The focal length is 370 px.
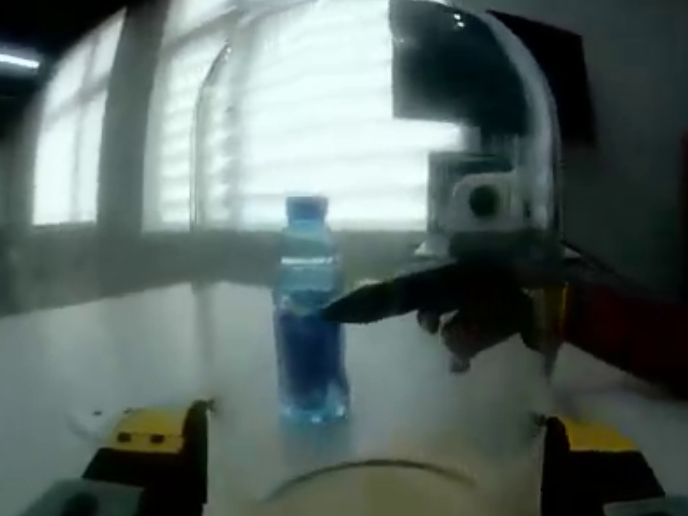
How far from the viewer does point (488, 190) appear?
10.72 inches

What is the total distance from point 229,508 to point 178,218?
190.8 cm

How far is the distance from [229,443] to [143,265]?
2102 millimetres

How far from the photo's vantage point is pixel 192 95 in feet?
5.815

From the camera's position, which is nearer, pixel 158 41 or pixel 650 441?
pixel 650 441

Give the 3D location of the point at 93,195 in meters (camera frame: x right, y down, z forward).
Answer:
(-1.895, -0.456, 2.306)

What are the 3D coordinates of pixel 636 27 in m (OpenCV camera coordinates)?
(1.043, -0.856, 0.834)

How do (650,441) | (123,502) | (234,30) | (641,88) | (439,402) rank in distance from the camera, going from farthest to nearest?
(234,30), (641,88), (439,402), (650,441), (123,502)

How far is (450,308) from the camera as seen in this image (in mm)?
277

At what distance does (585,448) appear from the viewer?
74 mm

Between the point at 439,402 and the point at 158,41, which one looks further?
the point at 158,41

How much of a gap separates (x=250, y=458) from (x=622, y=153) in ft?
4.246

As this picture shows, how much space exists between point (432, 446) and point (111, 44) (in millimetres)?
3322

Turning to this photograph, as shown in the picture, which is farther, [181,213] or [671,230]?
[181,213]

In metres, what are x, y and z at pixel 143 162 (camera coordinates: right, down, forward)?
(-1.250, -0.579, 1.999)

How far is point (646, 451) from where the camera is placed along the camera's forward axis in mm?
200

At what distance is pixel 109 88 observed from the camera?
2.182m

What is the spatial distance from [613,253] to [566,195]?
25.5cm

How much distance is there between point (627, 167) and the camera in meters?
0.929

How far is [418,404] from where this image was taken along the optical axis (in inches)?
14.65

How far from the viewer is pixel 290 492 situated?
211mm

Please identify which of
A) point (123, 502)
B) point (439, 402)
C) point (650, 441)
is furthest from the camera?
point (439, 402)

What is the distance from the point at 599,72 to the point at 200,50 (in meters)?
1.936
